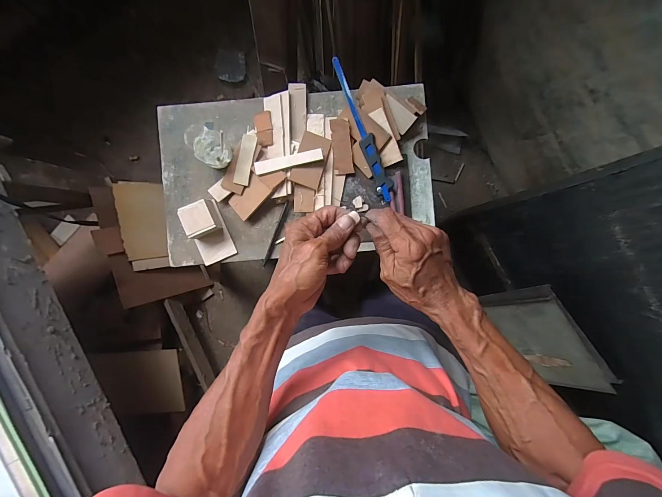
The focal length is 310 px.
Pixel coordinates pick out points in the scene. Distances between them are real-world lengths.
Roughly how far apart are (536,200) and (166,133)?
809 millimetres

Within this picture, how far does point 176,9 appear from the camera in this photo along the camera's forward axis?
1132 millimetres

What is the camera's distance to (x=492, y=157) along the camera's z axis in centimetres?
114.2

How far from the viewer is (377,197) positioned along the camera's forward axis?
2.116ft

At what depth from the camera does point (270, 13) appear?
72.4 centimetres

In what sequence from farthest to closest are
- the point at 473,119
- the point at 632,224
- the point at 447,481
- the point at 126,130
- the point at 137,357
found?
the point at 126,130 > the point at 473,119 > the point at 137,357 > the point at 632,224 > the point at 447,481

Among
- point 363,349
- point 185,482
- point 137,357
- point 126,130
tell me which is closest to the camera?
point 185,482

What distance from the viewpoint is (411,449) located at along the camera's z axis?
222 millimetres

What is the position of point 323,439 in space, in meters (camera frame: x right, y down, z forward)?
(-0.006, 0.148, 0.236)

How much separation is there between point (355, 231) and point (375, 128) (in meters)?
0.37

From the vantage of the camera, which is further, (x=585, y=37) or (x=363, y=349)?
(x=585, y=37)

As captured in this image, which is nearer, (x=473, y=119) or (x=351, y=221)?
(x=351, y=221)

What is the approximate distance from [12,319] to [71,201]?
51.6 cm

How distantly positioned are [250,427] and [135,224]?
0.94 m

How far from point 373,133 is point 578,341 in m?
0.66

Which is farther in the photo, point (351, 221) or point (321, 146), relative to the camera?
point (321, 146)

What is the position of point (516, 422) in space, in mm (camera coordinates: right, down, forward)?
(178, 167, 294)

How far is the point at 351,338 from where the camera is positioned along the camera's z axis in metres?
0.43

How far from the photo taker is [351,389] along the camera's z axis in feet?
0.94

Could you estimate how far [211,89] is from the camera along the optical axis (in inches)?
48.63

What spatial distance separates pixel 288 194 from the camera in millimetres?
630

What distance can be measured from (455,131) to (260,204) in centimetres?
85.1

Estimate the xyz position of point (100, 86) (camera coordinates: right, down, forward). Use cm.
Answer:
(-90.2, -63.2, 119.4)
